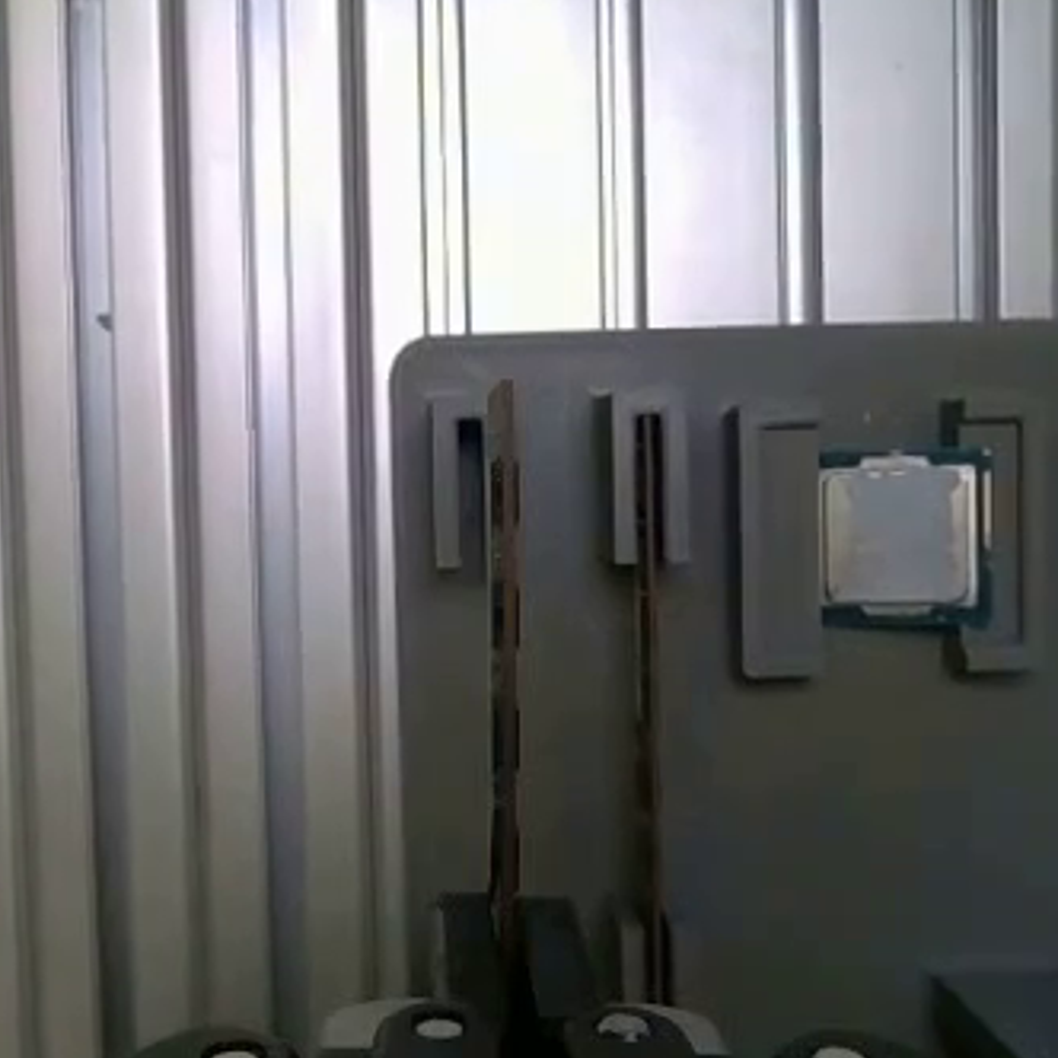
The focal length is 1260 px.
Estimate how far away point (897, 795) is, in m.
0.275
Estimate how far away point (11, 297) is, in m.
0.279
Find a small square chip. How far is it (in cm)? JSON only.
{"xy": [903, 514], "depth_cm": 26.3}
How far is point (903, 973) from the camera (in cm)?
27.7
